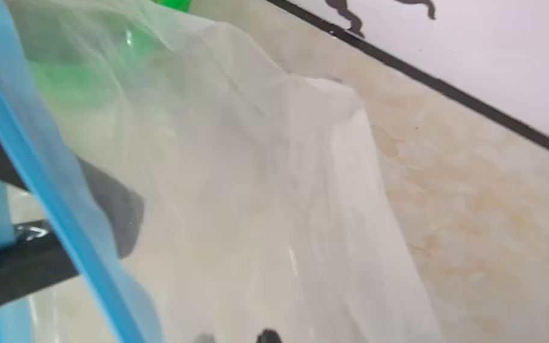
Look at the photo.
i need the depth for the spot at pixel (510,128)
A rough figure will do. It's 20 in away.
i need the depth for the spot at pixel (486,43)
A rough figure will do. It's 19 in away.
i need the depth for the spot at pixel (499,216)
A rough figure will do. It's 17 in away.
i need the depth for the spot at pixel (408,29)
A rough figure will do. It's 20 in away.
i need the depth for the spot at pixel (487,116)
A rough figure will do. It's 20 in away.
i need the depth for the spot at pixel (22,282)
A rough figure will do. It's 4 in away.
